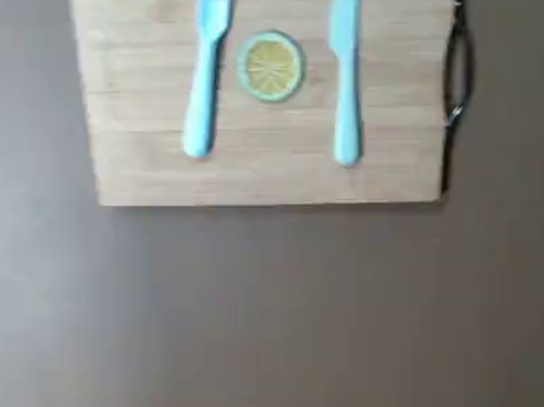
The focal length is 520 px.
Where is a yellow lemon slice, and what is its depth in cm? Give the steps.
Location: (270, 57)
Edge pixels: (270, 31), (270, 101)
Size in the image = 101 - 31 = 70 px
True size: about 6.0 cm
Depth = focal length * true size / size in the image = 520 * 6.0 / 70 = 44.6 cm
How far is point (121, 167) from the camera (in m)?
0.505
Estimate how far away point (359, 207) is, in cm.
52.2
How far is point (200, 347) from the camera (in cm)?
58.0
